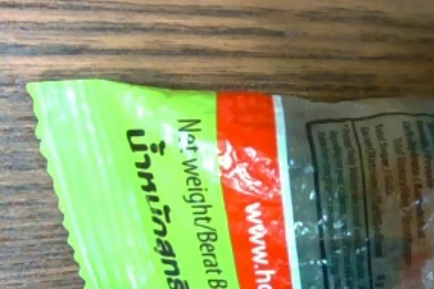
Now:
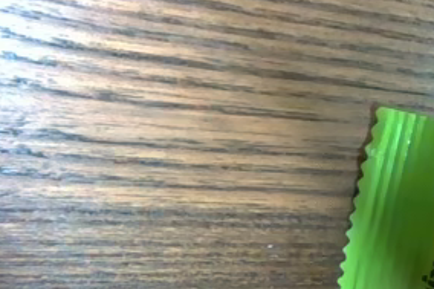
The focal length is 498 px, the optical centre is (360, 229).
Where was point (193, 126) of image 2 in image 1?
out of view
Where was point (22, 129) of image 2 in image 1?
out of view
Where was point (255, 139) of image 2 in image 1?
out of view
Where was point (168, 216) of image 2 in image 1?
out of view
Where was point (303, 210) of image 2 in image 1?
out of view
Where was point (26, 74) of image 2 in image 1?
out of view
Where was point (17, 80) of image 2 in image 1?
out of view
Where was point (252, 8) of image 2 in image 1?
out of view
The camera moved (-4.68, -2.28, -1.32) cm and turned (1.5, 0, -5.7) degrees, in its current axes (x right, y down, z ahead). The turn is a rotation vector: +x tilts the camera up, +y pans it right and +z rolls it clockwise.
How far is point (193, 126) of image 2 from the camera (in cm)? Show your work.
In image 1: out of view, so can't triangulate
Depth by eye ≈ 7.4 cm
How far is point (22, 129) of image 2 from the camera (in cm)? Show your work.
In image 1: out of view, so can't triangulate
Depth by eye ≈ 6.8 cm
